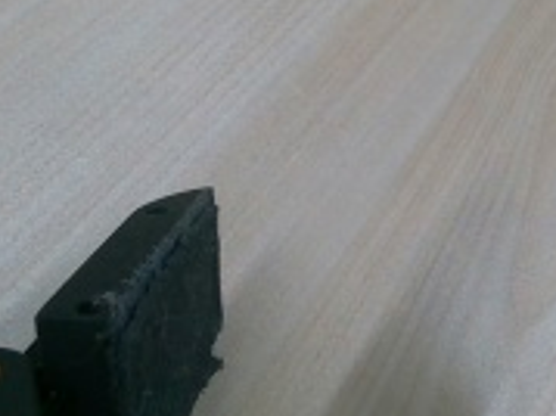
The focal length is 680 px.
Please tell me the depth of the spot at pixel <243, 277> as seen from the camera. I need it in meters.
0.13 m or so.
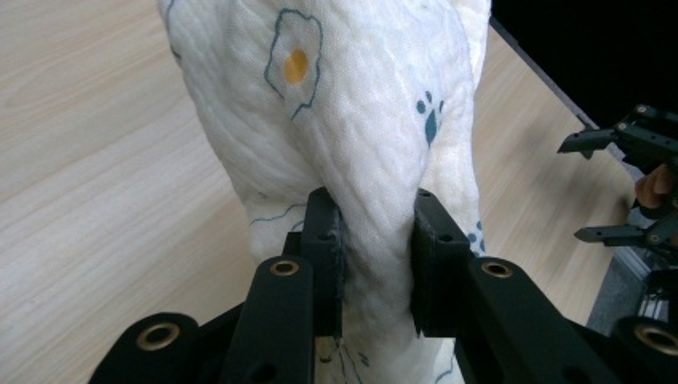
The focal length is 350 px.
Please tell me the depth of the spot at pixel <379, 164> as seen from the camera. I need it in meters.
0.08 m or so.
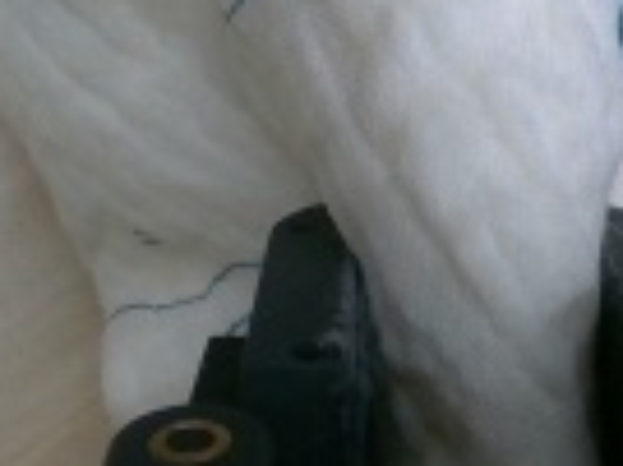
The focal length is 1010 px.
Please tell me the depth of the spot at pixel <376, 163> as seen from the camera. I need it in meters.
0.09 m or so.
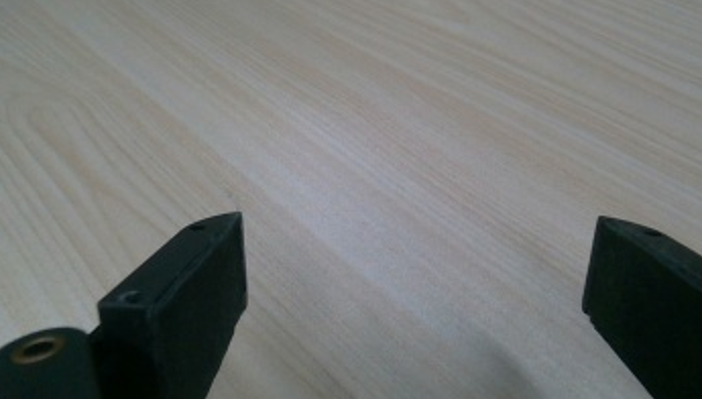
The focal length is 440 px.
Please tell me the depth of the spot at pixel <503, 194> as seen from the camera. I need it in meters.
0.15 m or so.
